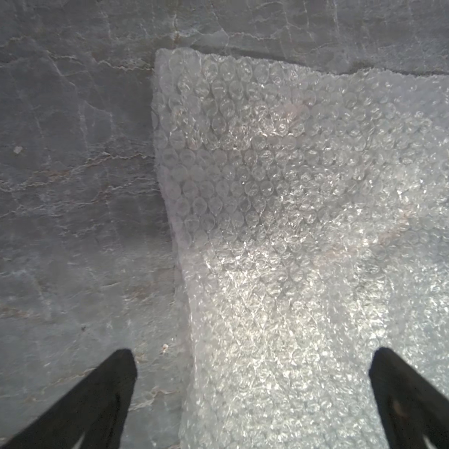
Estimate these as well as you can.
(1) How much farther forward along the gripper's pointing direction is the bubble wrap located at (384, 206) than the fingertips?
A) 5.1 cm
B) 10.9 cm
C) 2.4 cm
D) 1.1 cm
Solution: B) 10.9 cm
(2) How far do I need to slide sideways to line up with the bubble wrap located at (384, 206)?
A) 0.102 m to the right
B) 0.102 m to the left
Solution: A) 0.102 m to the right
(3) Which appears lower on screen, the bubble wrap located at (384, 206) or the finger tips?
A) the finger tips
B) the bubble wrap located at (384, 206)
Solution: A) the finger tips
